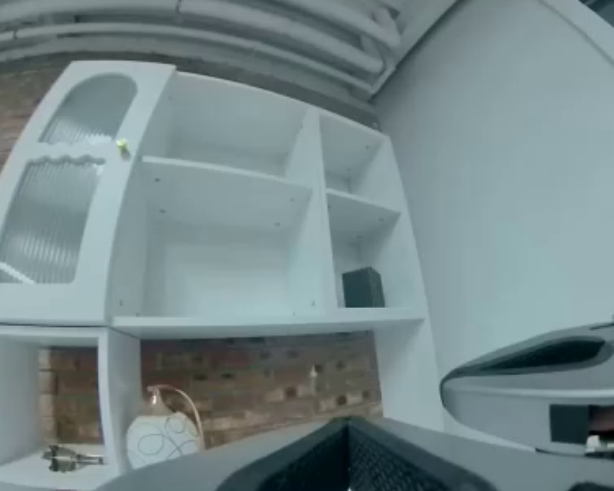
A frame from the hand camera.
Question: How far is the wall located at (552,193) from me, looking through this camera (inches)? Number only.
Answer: 22.0

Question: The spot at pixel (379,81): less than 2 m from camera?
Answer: Yes.

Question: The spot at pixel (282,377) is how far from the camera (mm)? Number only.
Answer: 664

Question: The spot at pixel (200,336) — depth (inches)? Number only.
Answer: 21.5

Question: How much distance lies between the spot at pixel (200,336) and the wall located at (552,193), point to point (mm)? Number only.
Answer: 1075

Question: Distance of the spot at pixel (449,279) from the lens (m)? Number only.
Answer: 0.877

